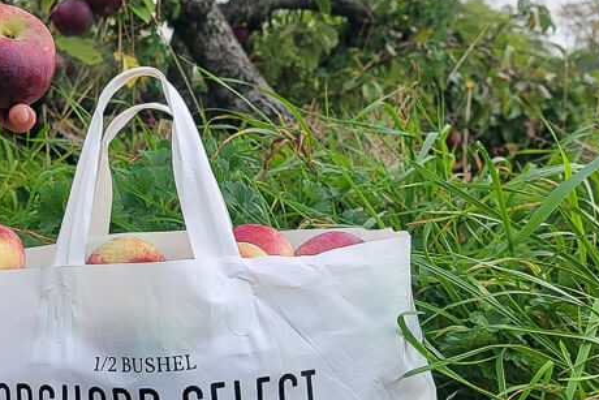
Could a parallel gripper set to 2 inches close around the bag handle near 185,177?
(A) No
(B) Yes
A
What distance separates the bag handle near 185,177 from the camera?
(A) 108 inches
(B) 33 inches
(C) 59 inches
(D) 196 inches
B
